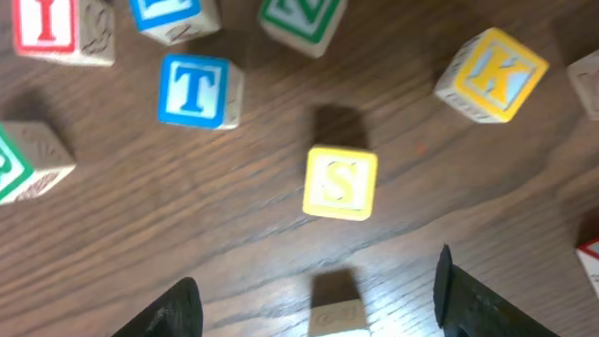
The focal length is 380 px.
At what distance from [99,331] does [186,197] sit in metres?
0.10

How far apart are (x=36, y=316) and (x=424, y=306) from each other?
0.22 meters

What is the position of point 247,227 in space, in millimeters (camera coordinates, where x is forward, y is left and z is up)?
(202, 28, -31)

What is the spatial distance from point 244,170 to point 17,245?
13.8 cm

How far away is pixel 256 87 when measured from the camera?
19.3 centimetres

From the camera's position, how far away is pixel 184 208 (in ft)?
0.67

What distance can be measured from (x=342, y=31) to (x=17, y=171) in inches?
6.64

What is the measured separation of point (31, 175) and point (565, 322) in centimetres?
27.8

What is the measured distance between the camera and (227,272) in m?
0.20

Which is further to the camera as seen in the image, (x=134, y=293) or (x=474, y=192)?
(x=134, y=293)

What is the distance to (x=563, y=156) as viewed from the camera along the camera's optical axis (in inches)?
7.23

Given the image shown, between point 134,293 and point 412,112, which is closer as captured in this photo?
point 412,112

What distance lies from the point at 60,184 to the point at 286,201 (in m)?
0.12

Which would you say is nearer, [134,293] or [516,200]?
[516,200]

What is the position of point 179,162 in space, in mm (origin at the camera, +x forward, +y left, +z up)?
(201, 64, 3)

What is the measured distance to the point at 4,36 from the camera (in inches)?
7.94

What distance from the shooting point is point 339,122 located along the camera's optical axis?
0.628 feet

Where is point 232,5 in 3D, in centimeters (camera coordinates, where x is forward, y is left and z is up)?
(19.0, 3.4, 8.3)

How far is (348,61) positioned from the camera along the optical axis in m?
0.19

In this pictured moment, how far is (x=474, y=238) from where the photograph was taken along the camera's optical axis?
19.2cm

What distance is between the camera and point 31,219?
0.694ft
